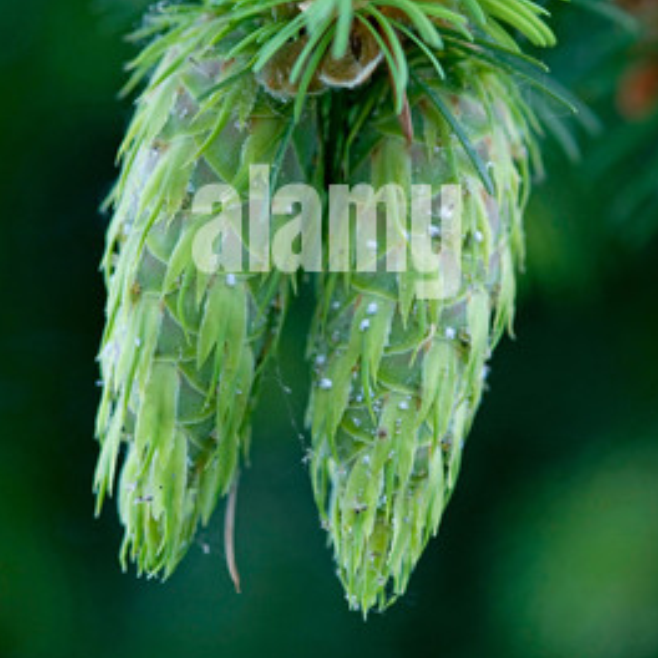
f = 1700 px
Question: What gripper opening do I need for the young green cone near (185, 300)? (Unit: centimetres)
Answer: 2.0 centimeters

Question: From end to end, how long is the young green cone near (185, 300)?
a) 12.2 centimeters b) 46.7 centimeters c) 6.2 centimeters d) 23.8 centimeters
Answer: c)

